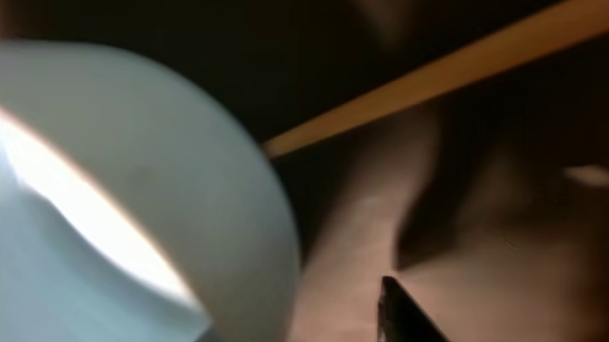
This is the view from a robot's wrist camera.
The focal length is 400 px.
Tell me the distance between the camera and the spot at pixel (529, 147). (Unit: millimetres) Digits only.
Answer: 74
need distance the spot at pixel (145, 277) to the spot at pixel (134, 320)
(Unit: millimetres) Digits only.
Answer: 15
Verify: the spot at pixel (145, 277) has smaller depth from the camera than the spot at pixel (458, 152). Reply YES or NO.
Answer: NO
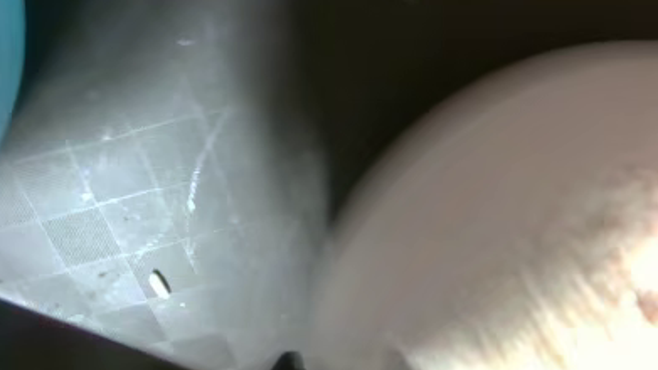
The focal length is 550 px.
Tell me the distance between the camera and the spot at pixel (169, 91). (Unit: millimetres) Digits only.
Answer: 100
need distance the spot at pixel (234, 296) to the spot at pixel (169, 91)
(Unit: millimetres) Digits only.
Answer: 48
